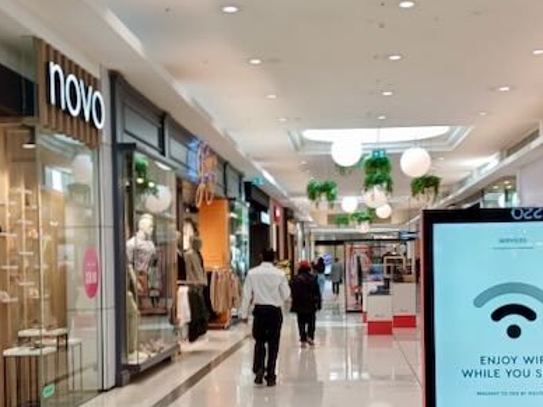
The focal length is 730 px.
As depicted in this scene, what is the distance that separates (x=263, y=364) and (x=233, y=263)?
326 inches

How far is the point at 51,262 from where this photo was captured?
7.43m

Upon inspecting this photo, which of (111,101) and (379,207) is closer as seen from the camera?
(111,101)

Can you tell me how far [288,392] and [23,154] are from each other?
12.0 feet

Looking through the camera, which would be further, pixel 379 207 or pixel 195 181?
pixel 379 207

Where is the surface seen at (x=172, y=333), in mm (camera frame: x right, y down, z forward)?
(-1462, 1950, 10900)

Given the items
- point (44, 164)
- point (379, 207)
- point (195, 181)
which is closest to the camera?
point (44, 164)

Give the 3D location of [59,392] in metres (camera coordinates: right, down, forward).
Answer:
(-2.04, 1.83, 7.10)

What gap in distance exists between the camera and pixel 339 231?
47916mm

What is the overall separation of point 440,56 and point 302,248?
3069 centimetres

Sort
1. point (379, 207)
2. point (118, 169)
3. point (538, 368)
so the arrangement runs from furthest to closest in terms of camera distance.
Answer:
point (379, 207), point (118, 169), point (538, 368)

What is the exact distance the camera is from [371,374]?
8.98 metres

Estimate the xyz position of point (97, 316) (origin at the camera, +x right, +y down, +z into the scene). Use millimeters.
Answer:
(-1908, 1258, 8129)

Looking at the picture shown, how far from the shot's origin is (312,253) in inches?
1856

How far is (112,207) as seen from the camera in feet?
28.4

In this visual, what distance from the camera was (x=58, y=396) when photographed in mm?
7051

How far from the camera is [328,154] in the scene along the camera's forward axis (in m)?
19.0

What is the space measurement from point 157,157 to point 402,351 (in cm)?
477

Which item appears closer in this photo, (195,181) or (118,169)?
(118,169)

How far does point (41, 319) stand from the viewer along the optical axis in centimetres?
703

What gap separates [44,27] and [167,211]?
417cm

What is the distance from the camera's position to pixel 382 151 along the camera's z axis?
17347 mm

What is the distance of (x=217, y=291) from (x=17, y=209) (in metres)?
8.42
